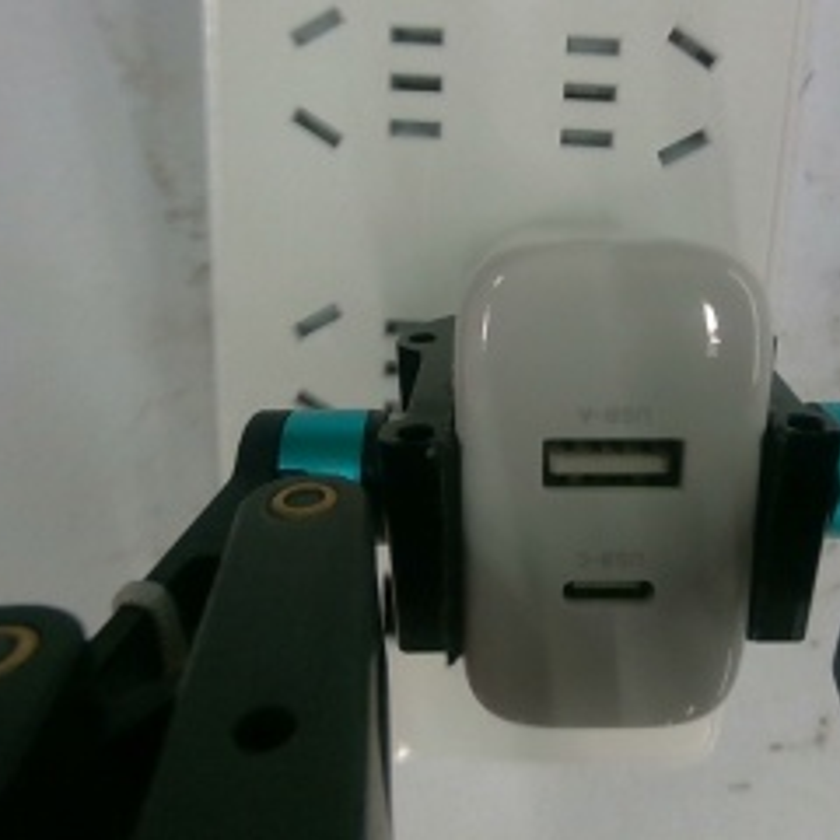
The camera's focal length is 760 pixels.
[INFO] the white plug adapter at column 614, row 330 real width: 3 centimetres
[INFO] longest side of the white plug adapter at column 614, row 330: 6 centimetres
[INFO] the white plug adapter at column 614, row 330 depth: 8 centimetres
